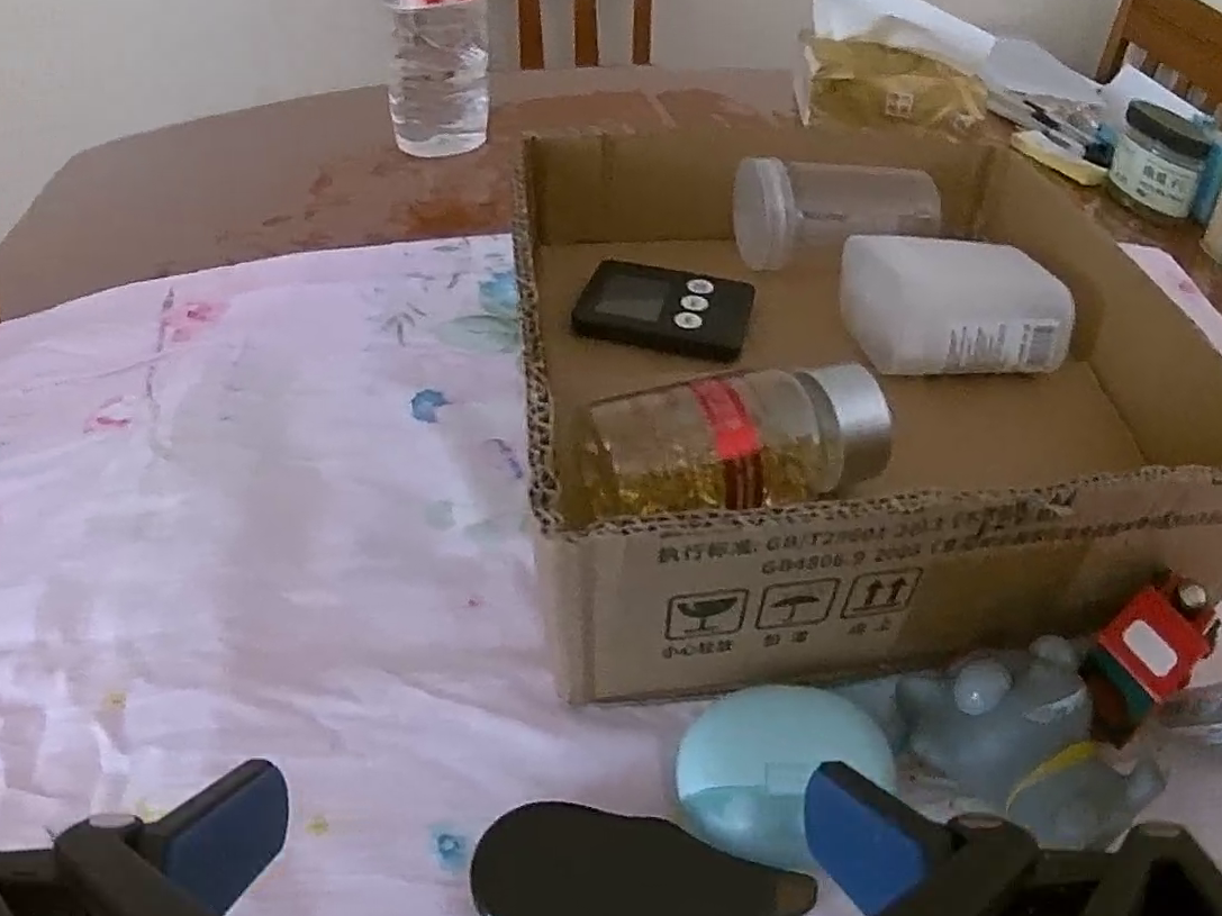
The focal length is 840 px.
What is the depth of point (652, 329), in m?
0.313
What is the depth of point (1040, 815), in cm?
17.9
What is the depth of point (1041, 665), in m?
0.194
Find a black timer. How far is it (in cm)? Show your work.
Location: (671, 311)
Endpoints: (580, 295), (747, 324)
Size in pixels = √((747 - 580)² + (324 - 295)²) = 169 px
Real size ≈ 6.9 cm
Depth = focal length × real size / size in pixels = 840 × 6.9 / 169 = 34.3 cm
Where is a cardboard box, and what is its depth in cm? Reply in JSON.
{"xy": [1021, 509], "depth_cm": 18.5}
